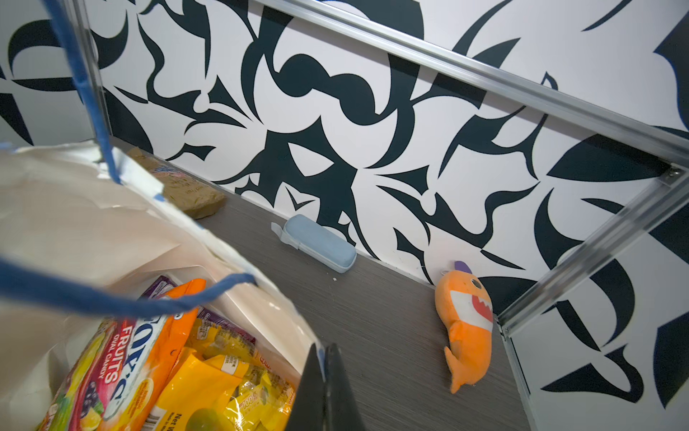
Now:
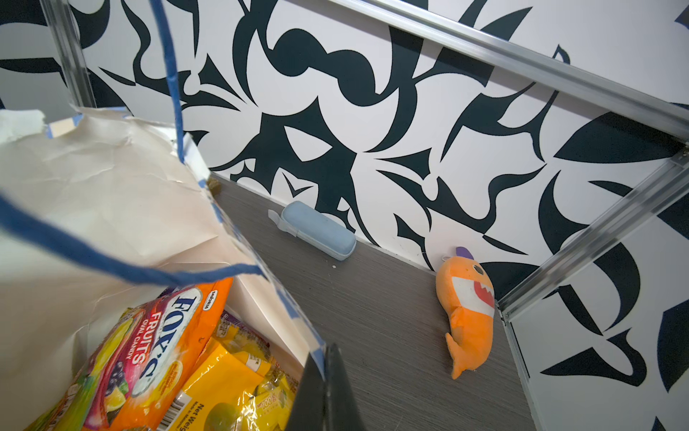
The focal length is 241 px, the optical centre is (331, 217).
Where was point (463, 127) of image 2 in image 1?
[459, 146]
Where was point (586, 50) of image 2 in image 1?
[572, 78]
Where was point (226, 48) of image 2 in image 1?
[235, 70]
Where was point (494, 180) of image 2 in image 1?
[490, 197]
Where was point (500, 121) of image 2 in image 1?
[493, 140]
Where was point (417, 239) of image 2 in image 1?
[416, 253]
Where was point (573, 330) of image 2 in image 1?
[571, 346]
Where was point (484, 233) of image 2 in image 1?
[482, 248]
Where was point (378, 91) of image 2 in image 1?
[378, 111]
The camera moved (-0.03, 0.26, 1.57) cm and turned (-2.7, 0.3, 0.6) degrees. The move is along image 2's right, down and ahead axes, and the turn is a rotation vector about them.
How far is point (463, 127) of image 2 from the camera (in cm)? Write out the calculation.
In image 1: (459, 146)
Lens distortion: small
Corrected for the turn = (459, 146) rotated by (2.7, -0.3, -0.6) degrees = (459, 132)
Shift in y = 132 - 127 = 5 px, too small to triangulate
Depth: about 44.9 cm
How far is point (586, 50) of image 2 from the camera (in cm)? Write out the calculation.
In image 1: (572, 78)
Lens distortion: small, but non-square pixels can throw off triangulation
Depth: about 34.9 cm
